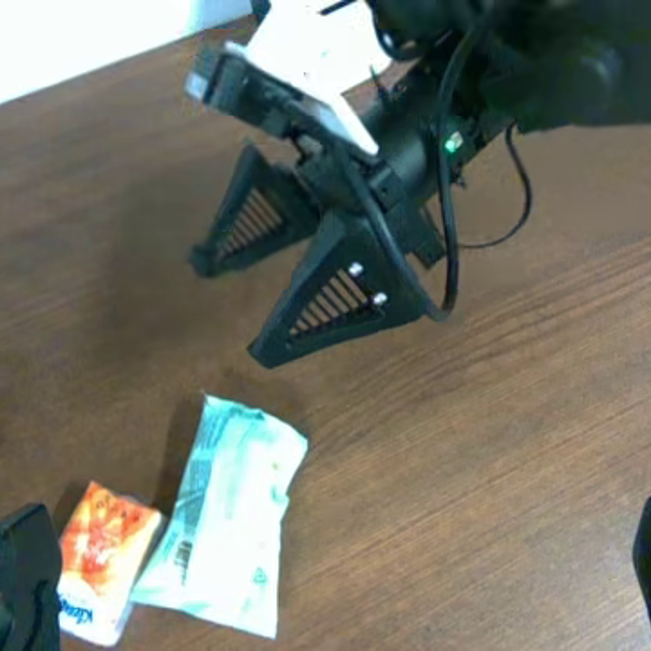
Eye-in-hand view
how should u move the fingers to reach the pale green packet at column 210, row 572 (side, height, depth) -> left: 76 mm, then down: 188 mm, then forward: 156 mm
